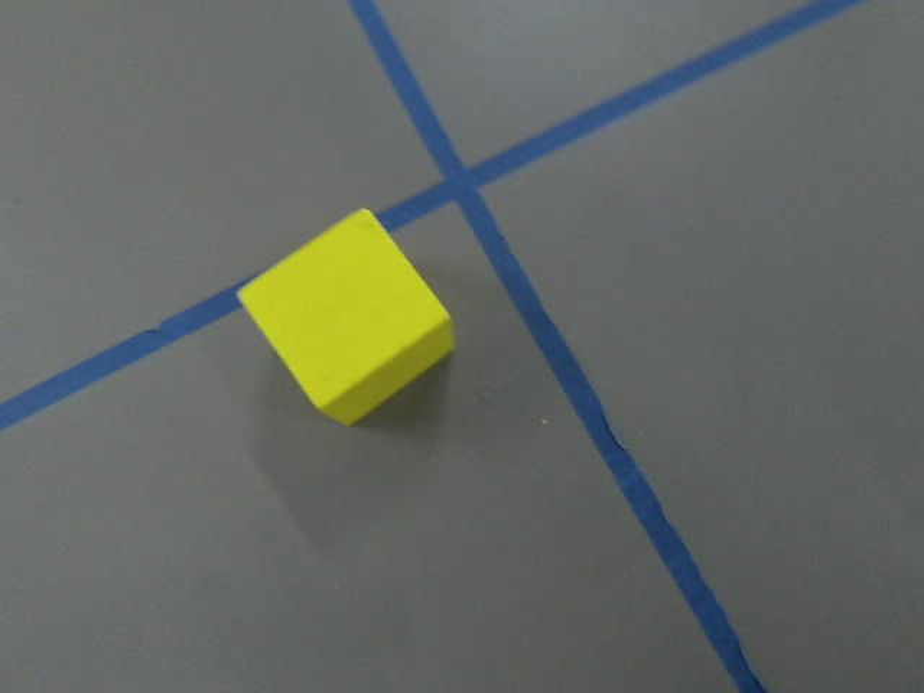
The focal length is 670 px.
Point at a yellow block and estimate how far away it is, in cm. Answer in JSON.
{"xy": [348, 314], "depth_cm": 21.6}
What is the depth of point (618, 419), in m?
0.257
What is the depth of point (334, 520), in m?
0.252
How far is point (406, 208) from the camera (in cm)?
27.6
